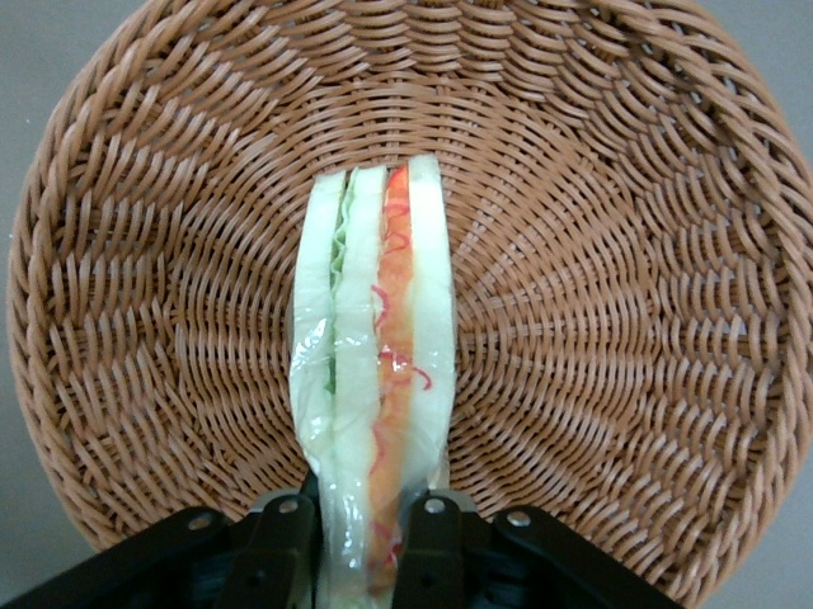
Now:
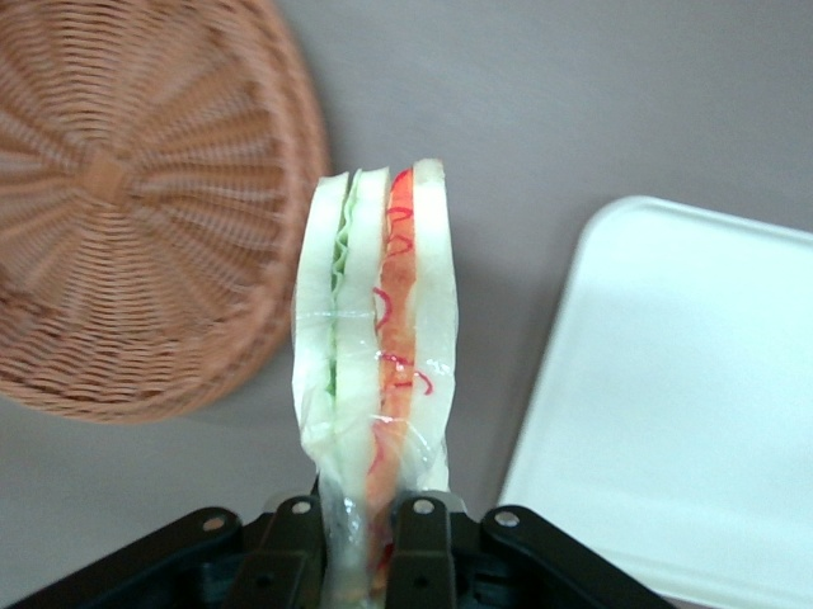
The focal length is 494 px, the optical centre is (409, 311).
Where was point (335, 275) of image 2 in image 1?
moved
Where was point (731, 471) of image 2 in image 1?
out of view
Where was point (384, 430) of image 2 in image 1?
moved
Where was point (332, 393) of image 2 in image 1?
moved
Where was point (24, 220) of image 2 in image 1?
[250, 333]
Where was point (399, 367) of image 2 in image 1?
moved
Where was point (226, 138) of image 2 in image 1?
[588, 357]
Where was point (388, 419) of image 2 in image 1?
moved
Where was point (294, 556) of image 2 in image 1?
on the gripper
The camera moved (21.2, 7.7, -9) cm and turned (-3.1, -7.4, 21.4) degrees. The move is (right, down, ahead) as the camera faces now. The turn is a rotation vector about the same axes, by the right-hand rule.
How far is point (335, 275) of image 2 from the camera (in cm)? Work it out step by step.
In image 1: it moved, so can't triangulate
Depth ≈ 14.4 cm
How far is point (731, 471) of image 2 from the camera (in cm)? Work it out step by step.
In image 1: out of view, so can't triangulate
Depth ≈ 33.6 cm
